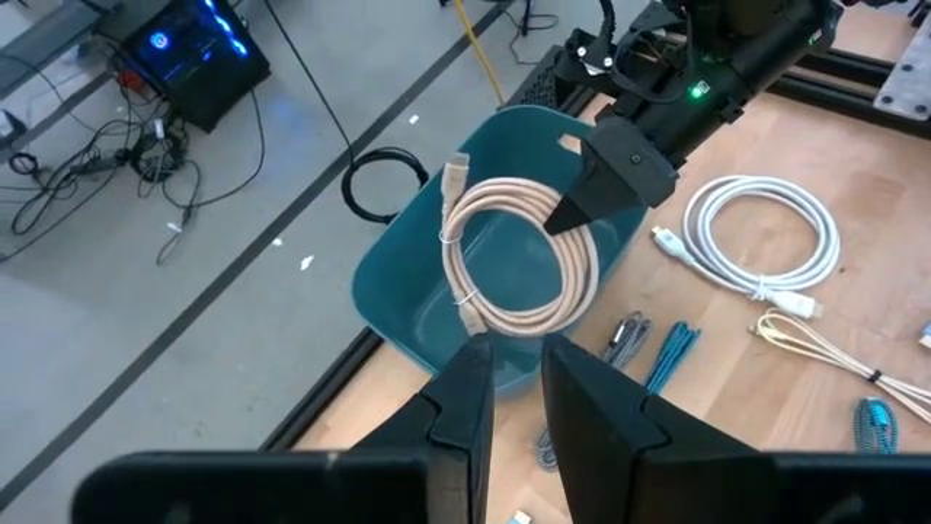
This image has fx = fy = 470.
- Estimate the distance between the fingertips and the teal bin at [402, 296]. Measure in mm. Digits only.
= 392
